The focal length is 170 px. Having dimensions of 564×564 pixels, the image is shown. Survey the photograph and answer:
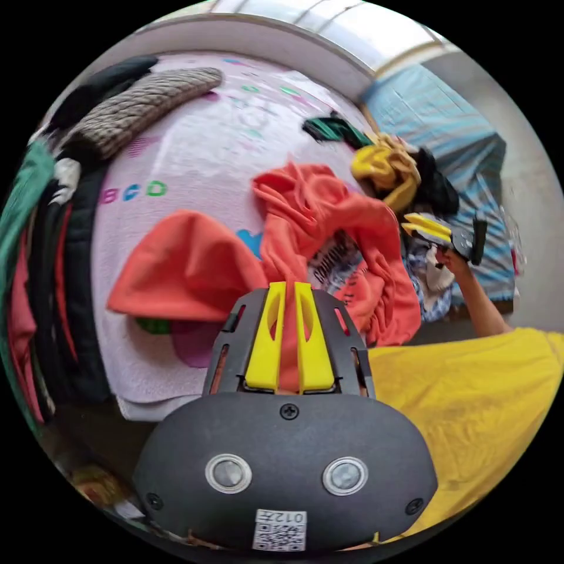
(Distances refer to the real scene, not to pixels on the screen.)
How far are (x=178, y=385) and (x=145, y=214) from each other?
43.5cm

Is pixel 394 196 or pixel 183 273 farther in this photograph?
pixel 394 196

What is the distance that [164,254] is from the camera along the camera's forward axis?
0.844 feet

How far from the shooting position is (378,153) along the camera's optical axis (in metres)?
0.718

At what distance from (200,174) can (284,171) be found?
0.917 ft

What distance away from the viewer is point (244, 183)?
45.2 centimetres

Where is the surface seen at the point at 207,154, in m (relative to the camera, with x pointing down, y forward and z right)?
(-0.431, 0.399, -0.247)

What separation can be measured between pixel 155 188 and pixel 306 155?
2.168 ft

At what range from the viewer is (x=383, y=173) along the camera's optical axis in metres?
0.701

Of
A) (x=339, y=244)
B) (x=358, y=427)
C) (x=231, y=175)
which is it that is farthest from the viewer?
(x=339, y=244)

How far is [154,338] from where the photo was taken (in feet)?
0.982

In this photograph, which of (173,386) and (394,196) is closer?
(173,386)

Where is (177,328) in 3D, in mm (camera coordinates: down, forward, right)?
(96, 326, -245)

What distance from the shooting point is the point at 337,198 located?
527mm

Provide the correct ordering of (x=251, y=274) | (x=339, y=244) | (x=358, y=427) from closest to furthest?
(x=358, y=427)
(x=251, y=274)
(x=339, y=244)

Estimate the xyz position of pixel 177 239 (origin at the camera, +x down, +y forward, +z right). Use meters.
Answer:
(-0.089, 0.263, -0.197)

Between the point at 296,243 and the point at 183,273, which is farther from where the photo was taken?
the point at 296,243

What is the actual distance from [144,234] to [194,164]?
267 mm

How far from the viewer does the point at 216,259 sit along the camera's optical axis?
28.2 centimetres

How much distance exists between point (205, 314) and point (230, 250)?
0.465ft

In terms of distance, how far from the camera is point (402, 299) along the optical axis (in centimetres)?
59.4

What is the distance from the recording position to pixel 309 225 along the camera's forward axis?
43.3 cm

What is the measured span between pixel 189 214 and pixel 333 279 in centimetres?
47.8
